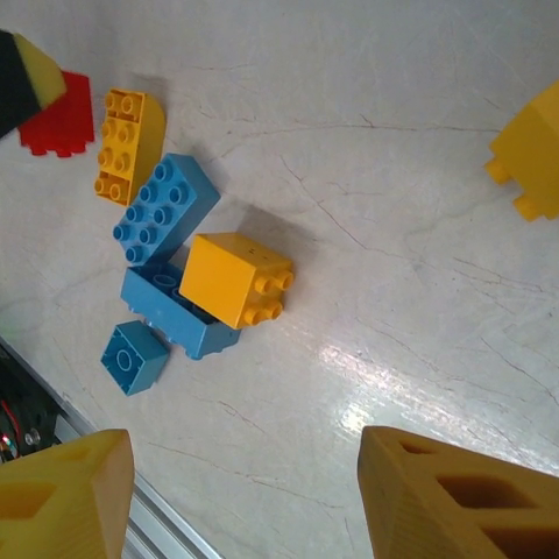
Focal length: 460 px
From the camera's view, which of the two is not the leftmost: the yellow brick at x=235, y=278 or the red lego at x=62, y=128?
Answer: the yellow brick
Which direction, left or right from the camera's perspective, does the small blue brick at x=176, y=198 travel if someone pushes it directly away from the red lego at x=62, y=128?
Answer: right
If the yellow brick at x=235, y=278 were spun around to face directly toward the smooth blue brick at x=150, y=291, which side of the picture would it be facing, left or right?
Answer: left
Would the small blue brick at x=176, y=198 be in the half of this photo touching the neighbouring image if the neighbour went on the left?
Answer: yes
